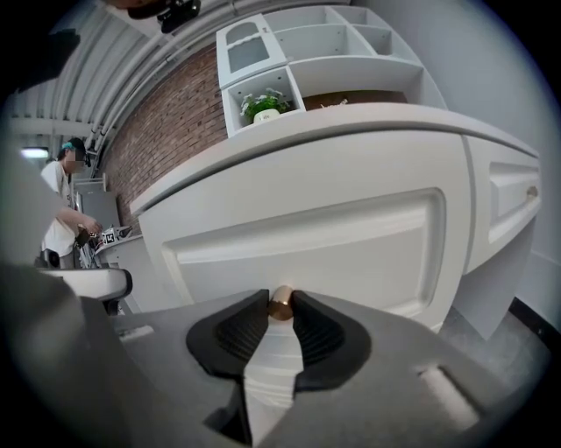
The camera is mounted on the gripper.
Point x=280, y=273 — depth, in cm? 10 cm.
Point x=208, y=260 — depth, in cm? 12 cm.
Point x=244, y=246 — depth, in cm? 11 cm.
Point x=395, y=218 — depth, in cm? 8 cm.
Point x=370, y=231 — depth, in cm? 9 cm.
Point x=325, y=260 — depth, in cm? 10 cm.
